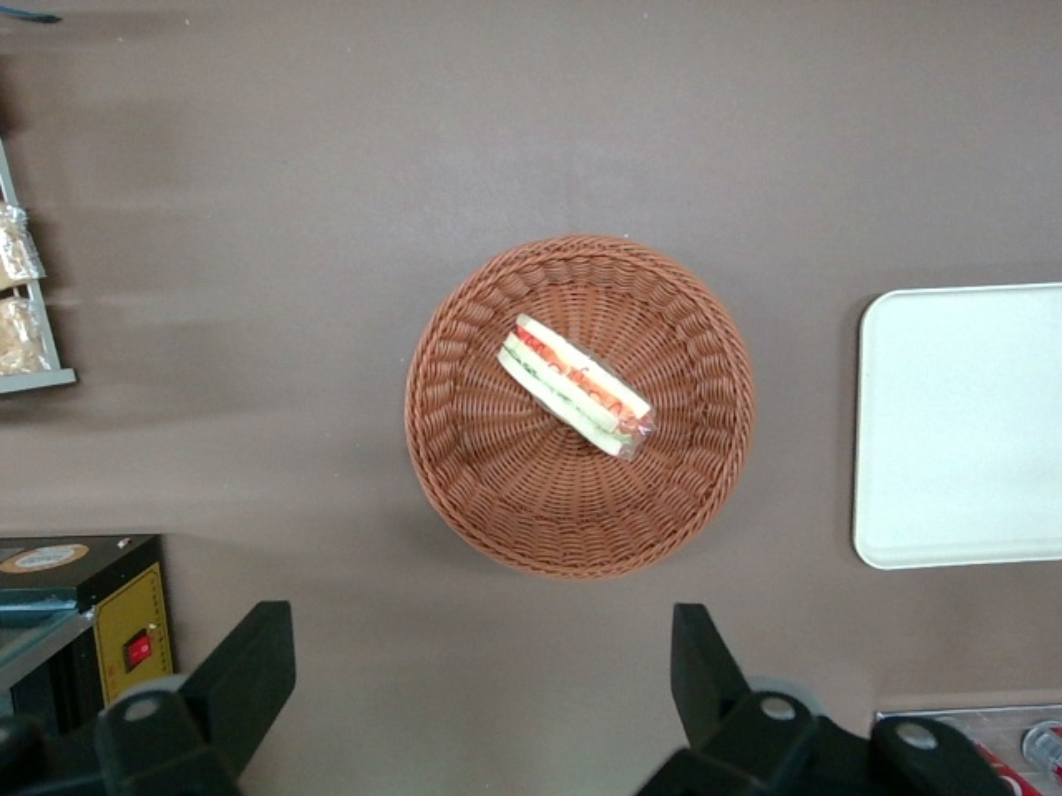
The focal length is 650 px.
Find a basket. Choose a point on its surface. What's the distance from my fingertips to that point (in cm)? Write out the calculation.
Where the fingertips would meet: at (487, 612), depth: about 16.3 cm
Basket: at (482, 480), depth: about 59.1 cm
Forward = object depth - fingertip depth = 59.1 - 16.3 = 42.8 cm
Right of the fingertips: about -3.7 cm
Down from the fingertips: about 1.5 cm
Total distance = sqrt(forward^2 + right^2 + down^2) = sqrt(42.8^2 + (-3.7)^2 + 1.5^2) = 43.0 cm
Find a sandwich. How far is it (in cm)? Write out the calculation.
Pixel: (576, 390)
Opposite edges: (553, 414), (595, 360)
Size in pixels = sqrt((595 - 553)^2 + (414 - 360)^2) = 68 px
Actual size: about 5.3 cm
Depth = focal length * actual size / size in pixels = 650 * 5.3 / 68 = 50.7 cm
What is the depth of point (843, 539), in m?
0.619
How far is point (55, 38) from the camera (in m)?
0.538
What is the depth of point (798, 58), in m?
0.551
